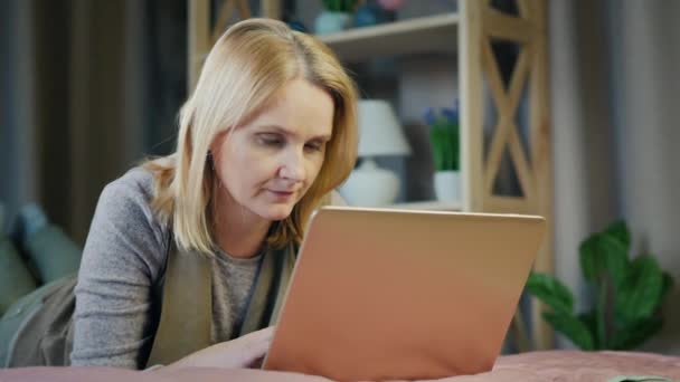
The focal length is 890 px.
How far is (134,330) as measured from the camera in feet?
4.12

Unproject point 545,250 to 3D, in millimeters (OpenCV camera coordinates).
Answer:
(531, 155, 2293)

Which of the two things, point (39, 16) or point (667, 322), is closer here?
point (667, 322)

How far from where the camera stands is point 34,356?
1430 mm

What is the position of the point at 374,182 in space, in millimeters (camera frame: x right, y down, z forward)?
(92, -23, 2393)

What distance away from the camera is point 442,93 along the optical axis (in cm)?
260

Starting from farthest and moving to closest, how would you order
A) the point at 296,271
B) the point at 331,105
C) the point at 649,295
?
the point at 649,295 → the point at 331,105 → the point at 296,271

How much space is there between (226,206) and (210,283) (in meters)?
0.12

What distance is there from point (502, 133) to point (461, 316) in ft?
4.41

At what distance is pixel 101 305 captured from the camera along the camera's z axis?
1.23 m

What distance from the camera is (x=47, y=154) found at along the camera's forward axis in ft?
9.28

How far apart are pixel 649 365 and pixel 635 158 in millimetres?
1159

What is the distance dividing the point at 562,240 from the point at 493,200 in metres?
0.23

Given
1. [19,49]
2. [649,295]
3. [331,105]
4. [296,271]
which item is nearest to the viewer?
[296,271]

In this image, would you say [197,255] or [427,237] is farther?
[197,255]

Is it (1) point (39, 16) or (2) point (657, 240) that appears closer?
(2) point (657, 240)

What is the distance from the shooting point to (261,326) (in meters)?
1.40

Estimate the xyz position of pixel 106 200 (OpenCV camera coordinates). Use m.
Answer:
(-0.34, 0.01, 1.28)

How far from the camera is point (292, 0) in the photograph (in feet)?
9.47

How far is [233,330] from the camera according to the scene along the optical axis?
4.60 feet

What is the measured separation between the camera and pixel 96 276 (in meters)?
1.24

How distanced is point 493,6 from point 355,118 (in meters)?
1.26

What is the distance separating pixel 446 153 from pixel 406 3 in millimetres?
549
